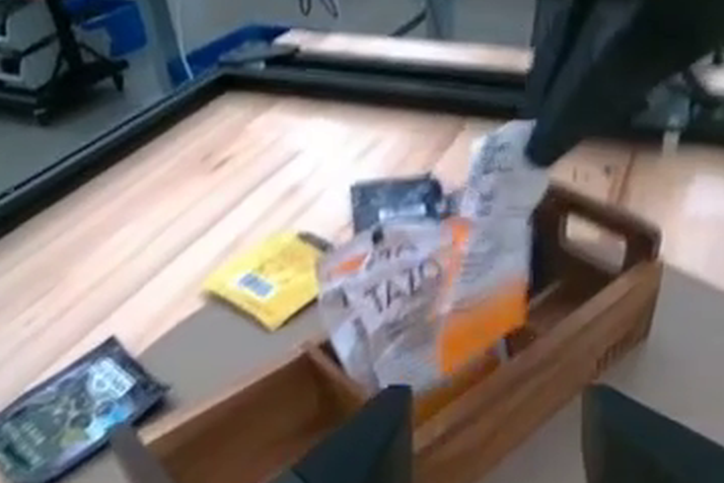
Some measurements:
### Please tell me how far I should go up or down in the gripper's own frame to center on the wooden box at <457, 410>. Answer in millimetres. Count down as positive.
66

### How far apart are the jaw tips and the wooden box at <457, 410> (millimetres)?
139

